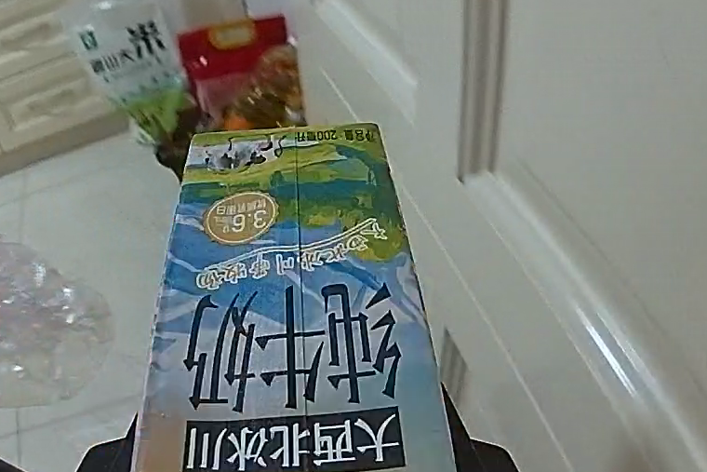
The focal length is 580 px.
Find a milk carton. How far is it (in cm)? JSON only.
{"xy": [299, 397], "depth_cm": 9.2}
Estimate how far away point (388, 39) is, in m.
0.411
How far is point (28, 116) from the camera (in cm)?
157.5
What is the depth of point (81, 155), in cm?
170.5
